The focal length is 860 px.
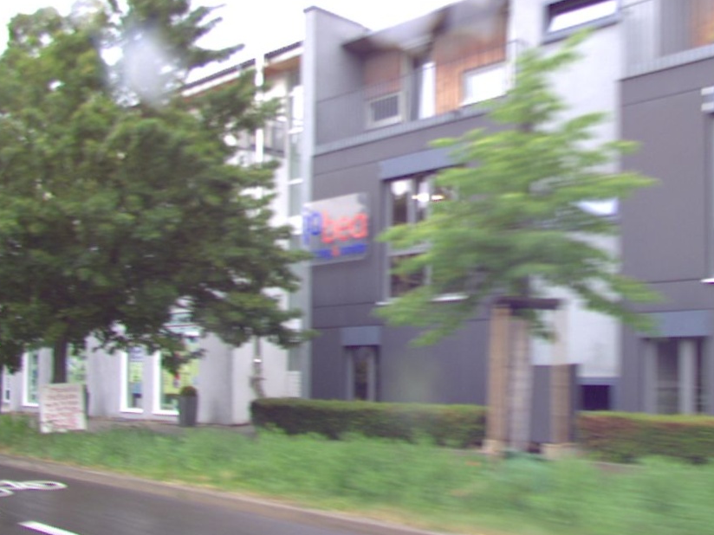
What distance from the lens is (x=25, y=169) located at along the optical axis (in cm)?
1326

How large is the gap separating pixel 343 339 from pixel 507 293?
34.8ft

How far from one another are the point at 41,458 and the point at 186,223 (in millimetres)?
3963

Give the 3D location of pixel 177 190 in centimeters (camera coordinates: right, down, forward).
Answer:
(-270, -113, 1414)

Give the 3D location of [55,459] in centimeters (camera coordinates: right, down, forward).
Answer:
(-416, 265, 1283)

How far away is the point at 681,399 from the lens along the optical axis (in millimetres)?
14596

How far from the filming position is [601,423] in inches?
505

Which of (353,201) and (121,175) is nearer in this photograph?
(121,175)

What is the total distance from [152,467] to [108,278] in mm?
3154

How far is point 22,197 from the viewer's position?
14.8 metres

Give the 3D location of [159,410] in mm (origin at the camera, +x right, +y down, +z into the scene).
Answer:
(-5410, 3930, 25125)

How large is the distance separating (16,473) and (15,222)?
11.3ft

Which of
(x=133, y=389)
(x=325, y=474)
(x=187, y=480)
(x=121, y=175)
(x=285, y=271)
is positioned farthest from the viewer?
(x=133, y=389)

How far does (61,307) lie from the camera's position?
50.8 feet

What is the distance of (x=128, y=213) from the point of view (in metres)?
13.3

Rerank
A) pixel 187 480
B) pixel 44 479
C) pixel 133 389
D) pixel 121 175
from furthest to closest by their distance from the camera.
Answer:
pixel 133 389, pixel 121 175, pixel 44 479, pixel 187 480

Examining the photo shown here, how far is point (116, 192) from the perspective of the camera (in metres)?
13.2

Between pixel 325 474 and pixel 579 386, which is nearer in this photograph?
pixel 325 474

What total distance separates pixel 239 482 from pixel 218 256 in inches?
184

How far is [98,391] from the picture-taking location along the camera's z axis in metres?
27.6

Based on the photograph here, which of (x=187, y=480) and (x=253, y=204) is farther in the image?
(x=253, y=204)

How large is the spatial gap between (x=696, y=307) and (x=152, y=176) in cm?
851

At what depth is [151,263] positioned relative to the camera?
1441 cm
